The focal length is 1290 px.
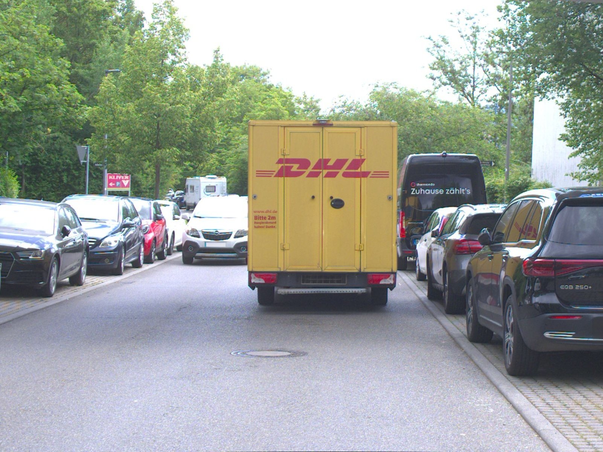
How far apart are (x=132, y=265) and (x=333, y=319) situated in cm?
988

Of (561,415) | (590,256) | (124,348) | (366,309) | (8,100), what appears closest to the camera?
(561,415)

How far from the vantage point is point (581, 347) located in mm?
10429

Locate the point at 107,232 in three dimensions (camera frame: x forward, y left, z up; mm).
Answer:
(26199, 3934, -123)

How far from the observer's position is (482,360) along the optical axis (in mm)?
12671

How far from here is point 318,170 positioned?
17.5m

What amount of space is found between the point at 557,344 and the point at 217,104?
31403 mm

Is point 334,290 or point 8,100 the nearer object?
point 334,290

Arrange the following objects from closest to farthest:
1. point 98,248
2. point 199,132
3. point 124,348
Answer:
point 124,348, point 98,248, point 199,132

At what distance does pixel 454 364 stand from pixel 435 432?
3.83m

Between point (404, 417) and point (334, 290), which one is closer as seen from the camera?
point (404, 417)

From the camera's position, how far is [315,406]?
9.95 meters

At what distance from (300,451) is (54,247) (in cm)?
1265

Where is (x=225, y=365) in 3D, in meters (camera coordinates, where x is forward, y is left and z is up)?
(12.38, 0.73, -1.32)

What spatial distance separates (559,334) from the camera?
10.5 meters

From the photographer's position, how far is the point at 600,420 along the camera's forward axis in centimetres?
900

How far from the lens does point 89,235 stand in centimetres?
2234

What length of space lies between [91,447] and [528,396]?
3.73 meters

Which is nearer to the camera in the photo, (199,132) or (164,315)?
(164,315)

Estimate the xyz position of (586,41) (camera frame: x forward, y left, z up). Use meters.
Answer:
(26.99, -5.98, 3.86)

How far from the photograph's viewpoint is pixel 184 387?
10.7 metres

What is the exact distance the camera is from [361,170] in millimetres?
17552

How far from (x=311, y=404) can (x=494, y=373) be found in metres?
2.37
